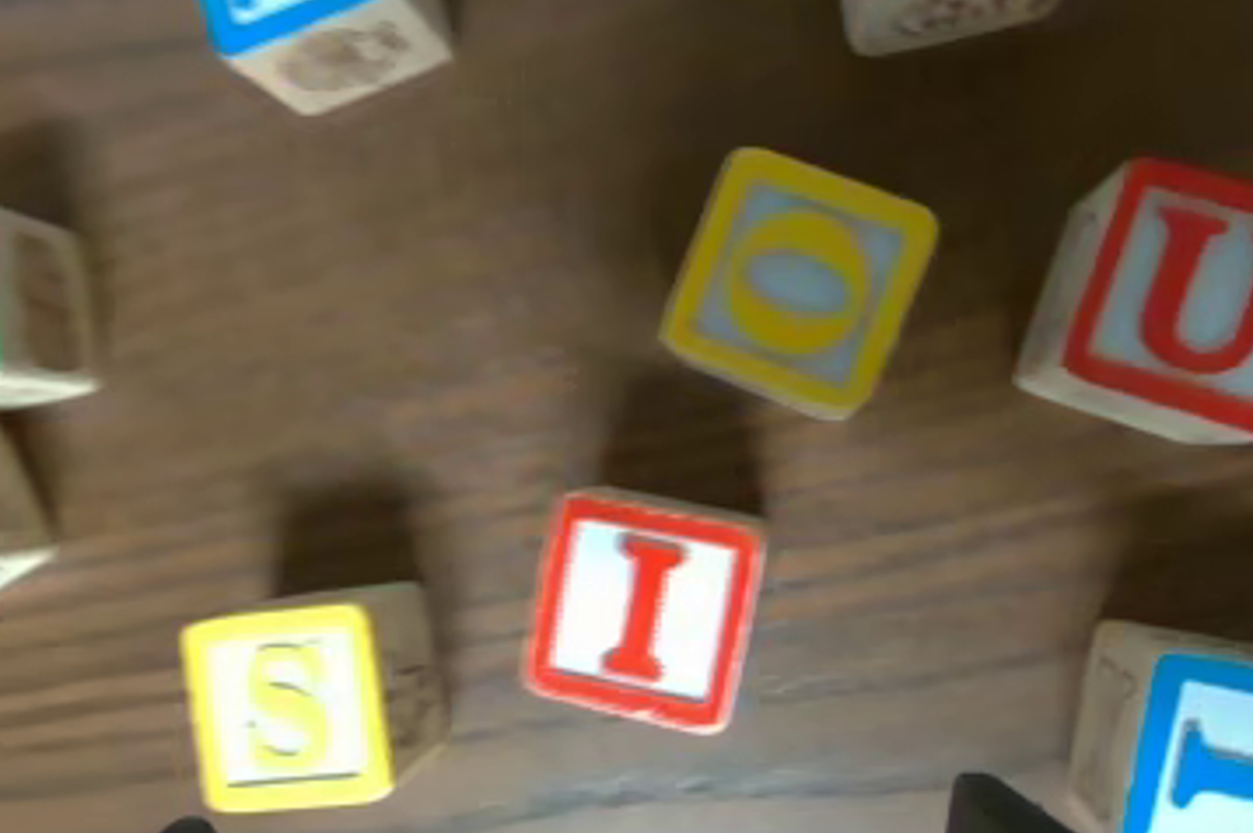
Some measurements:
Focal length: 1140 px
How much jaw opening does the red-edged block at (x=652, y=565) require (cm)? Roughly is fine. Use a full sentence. The width across the red-edged block at (x=652, y=565) works out to 3 cm.
